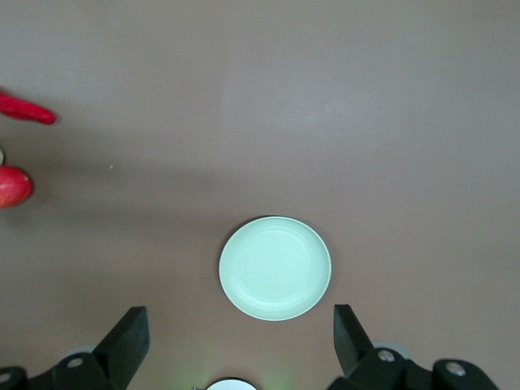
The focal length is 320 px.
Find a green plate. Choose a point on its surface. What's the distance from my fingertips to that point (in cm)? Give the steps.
Where the fingertips would meet: pixel (241, 310), depth ≈ 16.4 cm
Green plate: pixel (275, 267), depth ≈ 64.5 cm
Ahead = object depth − fingertip depth = 64.5 − 16.4 = 48.1 cm
Right of the fingertips ≈ 3.7 cm
Down from the fingertips ≈ 8.7 cm
Distance = √(ahead² + right² + down²) = √(48.1² + 3.7² + 8.7²) = 49.0 cm
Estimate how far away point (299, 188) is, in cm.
62.2
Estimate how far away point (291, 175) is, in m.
0.616
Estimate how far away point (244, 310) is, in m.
0.648
